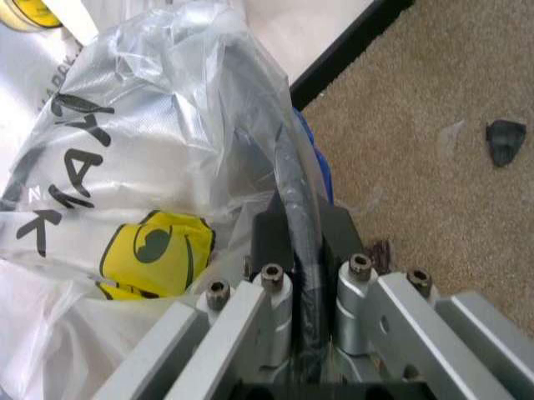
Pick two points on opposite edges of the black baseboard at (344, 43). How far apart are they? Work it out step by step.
True span ≈ 4.1 cm
Opposite edges: (338, 37), (356, 56)
Apparent span = √((356 - 338)² + (56 - 37)²) = 26 px
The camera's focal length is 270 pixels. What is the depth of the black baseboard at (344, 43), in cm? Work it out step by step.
Distance = focal length · true span / apparent span = 270 · 4.1 / 26 = 42.6 cm
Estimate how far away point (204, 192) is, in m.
0.149
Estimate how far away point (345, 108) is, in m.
0.443
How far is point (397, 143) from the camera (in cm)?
38.7
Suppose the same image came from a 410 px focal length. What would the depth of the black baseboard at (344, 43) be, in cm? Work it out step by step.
Distance = focal length · true span / apparent span = 410 · 4.1 / 26 = 64.7 cm
